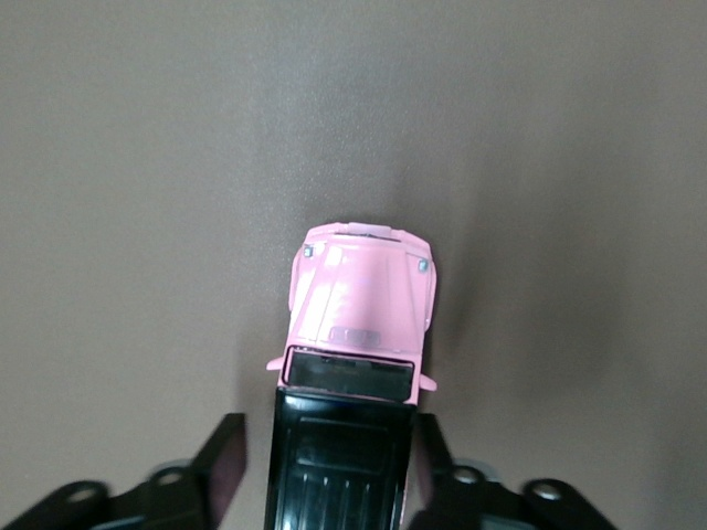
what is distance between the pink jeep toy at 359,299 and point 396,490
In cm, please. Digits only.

6.0

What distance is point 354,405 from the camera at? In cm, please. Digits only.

13.1

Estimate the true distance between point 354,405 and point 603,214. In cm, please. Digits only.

12.1

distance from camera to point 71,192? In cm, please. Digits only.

17.7

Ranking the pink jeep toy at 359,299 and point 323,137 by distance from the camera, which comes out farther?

point 323,137

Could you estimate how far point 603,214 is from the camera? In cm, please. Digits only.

16.5

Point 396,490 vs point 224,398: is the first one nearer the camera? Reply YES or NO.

YES

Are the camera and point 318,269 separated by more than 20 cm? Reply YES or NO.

NO

